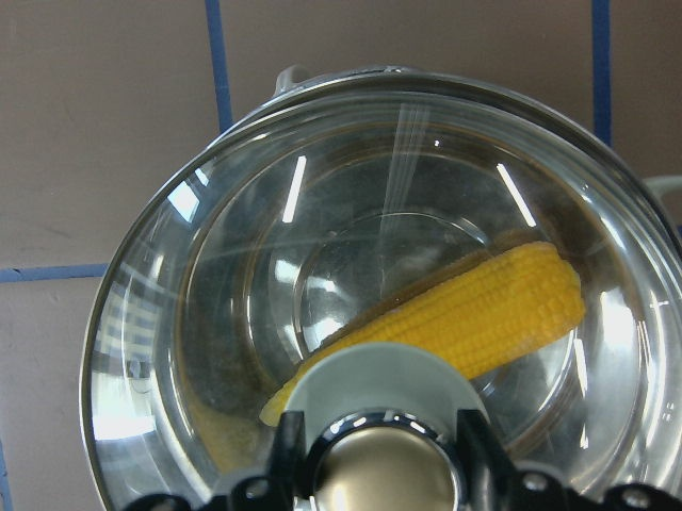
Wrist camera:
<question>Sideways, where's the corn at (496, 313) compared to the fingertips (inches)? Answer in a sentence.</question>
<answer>Laterally, the corn at (496, 313) lies away from the gripper tips by 2.3 inches right.</answer>
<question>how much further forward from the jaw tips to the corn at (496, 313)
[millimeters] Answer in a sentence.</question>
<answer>In the pointing direction, the distance still to close between the jaws and the corn at (496, 313) is 69 millimeters.</answer>
